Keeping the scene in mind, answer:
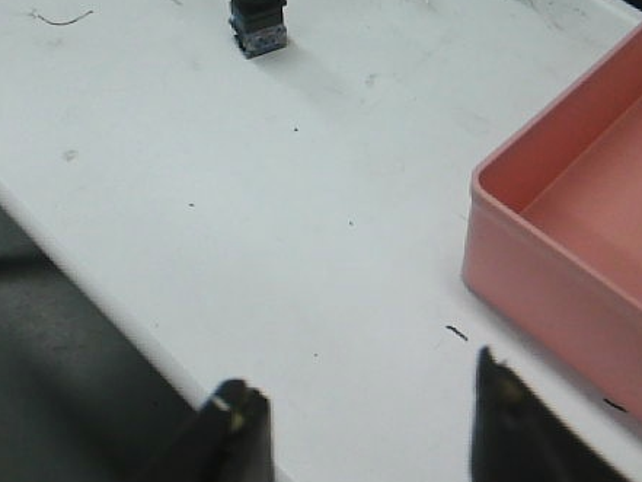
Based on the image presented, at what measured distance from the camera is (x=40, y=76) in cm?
54.0

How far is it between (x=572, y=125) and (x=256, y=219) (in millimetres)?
212

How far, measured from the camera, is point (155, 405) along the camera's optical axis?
44.95 inches

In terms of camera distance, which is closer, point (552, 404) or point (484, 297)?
point (552, 404)

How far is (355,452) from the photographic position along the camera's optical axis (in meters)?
0.396

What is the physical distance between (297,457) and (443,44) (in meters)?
0.345

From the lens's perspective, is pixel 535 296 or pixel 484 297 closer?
pixel 535 296

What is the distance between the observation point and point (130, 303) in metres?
0.442

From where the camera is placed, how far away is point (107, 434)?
1118mm

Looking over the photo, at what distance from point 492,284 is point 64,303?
0.978 meters

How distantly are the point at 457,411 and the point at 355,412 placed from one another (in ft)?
0.192

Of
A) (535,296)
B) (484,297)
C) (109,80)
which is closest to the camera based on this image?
(535,296)

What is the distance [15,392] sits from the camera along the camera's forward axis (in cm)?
115.4

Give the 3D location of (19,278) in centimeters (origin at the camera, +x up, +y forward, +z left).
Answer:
(-6.4, 126.3, 51.5)

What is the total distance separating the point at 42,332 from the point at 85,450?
22.0cm

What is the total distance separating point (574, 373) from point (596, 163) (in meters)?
0.159

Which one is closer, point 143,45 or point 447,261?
point 447,261

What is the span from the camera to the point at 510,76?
1.809ft

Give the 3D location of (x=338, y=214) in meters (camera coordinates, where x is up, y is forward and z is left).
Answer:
(0.018, 0.481, -0.012)

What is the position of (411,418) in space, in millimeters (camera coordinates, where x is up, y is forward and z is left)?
(-101, 407, -51)

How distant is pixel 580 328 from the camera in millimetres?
380

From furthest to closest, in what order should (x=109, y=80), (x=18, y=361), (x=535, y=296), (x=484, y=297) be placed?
(x=18, y=361), (x=109, y=80), (x=484, y=297), (x=535, y=296)

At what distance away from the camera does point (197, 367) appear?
0.421 metres
